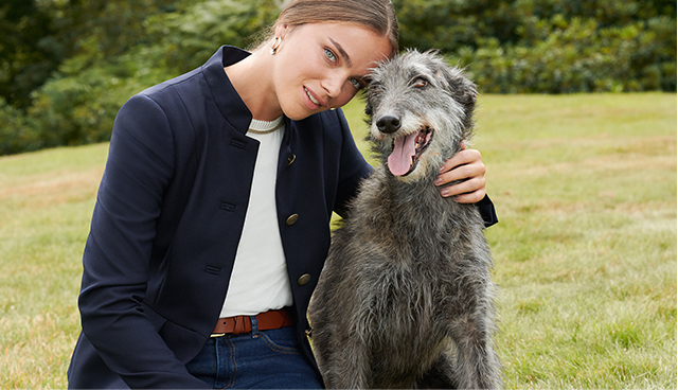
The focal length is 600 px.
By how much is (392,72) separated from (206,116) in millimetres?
911

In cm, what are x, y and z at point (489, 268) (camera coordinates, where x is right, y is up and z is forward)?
(76, -37, 303)

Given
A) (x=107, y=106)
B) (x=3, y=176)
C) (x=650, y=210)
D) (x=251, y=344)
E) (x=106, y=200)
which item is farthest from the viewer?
(x=107, y=106)

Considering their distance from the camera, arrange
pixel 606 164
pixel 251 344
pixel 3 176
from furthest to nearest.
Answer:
1. pixel 3 176
2. pixel 606 164
3. pixel 251 344

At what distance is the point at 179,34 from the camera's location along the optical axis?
23453mm

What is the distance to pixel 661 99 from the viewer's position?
1767 centimetres

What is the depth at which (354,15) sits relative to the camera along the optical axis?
2586mm

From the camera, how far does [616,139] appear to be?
535 inches

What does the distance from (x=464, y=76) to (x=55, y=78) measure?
24.9m

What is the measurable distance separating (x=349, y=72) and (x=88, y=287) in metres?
1.39

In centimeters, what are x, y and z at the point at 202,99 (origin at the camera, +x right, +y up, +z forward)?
(-60, 43, 265)

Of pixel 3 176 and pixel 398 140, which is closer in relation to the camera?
pixel 398 140

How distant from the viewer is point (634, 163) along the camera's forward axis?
11.4 meters

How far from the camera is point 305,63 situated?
256 cm

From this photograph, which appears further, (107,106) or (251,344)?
(107,106)

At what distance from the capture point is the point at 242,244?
2.80 meters

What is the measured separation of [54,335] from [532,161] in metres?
9.72

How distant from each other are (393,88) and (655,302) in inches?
123

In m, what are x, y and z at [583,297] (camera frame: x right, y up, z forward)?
(2.00, -0.84, 4.90)

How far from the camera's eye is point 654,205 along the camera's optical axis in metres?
8.47

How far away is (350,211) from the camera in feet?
10.9

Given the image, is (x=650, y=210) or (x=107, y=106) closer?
(x=650, y=210)

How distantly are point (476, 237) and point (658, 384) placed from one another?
1.42 m
